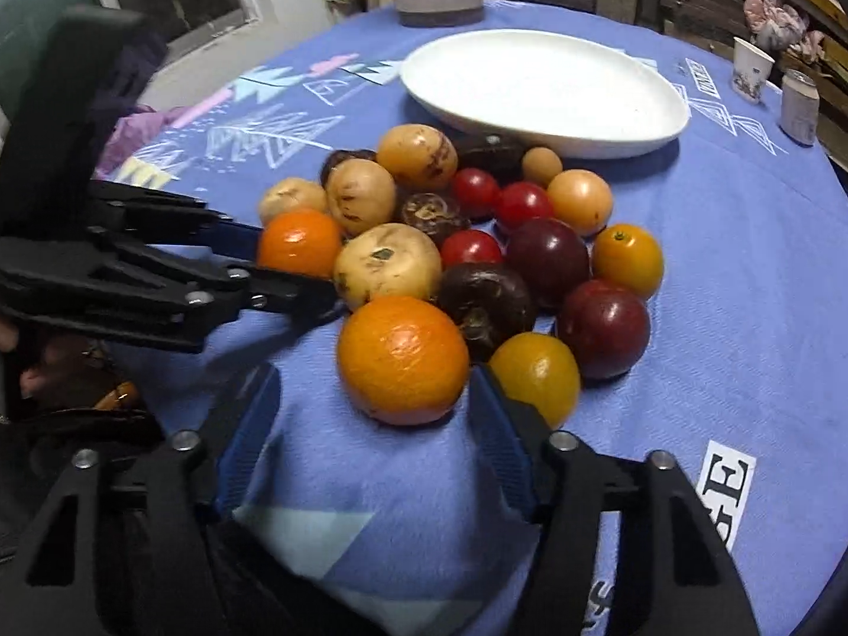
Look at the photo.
Quick one: in the image, is the white plate at (583, 99) down or up from the orange at (403, 358)? Up
Is the orange at (403, 358) narrower than a width of 0.02 m? No
right or left: where does the white plate at (583, 99) have to go to get to the orange at (403, 358)? Left
Suppose the white plate at (583, 99) doesn't move. Would the orange at (403, 358) have to travel farther from the camera or closer to the camera to reach it? Farther
